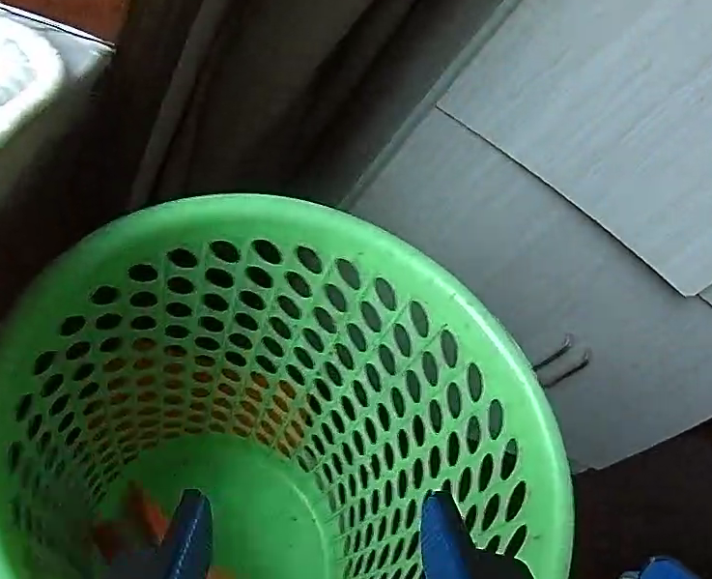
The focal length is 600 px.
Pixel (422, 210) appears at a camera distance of 23.4 in.
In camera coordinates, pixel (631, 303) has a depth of 25.5 in.
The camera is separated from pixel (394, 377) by 14.1 in.
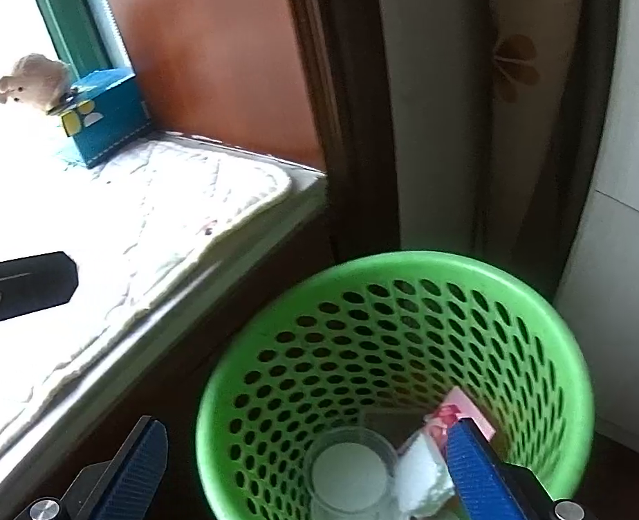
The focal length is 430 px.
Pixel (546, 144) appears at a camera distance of 21.1 in.
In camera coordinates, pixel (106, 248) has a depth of 14.0 in.
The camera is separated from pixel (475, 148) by 25.2 in.
